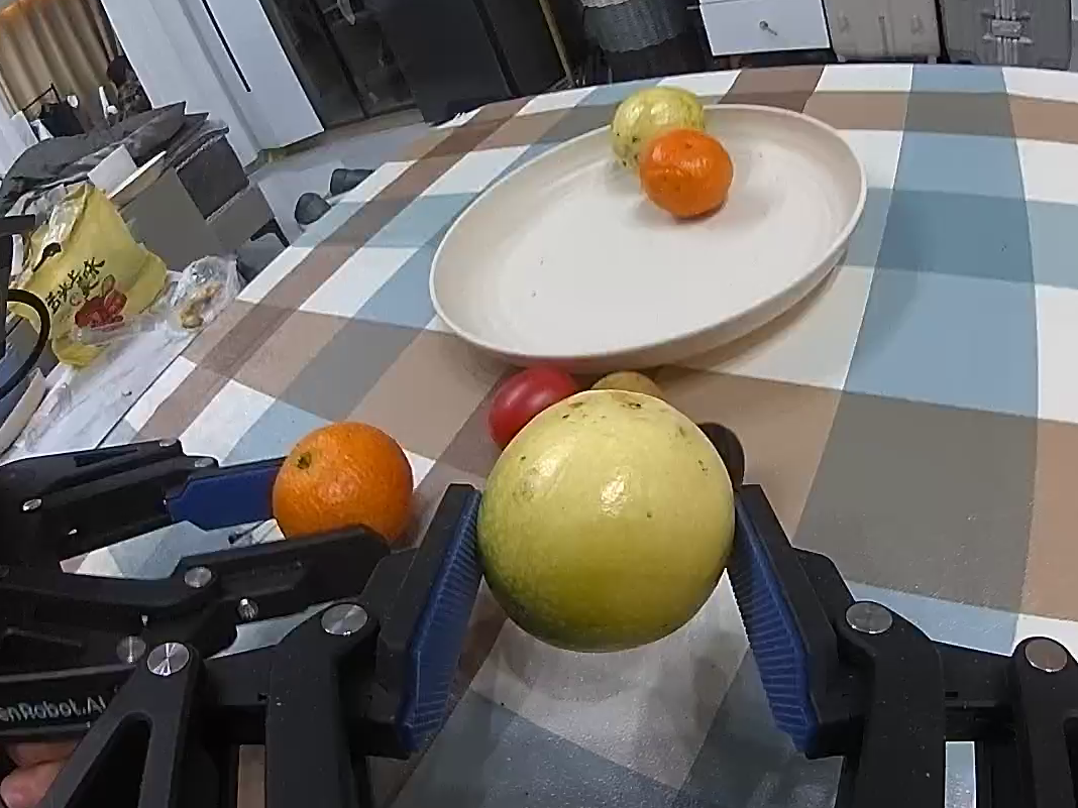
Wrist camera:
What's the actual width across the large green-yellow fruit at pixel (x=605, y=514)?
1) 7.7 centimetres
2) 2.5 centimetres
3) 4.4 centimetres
3)
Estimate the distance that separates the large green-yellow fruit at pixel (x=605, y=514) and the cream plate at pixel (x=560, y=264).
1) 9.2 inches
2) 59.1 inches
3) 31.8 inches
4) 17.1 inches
1)
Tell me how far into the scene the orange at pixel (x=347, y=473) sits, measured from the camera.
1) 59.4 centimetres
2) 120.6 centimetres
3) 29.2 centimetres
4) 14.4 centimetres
4)
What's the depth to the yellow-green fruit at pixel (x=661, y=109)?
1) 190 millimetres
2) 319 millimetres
2)
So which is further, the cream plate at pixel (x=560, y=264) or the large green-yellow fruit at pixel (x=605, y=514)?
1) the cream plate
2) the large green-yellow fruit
1)
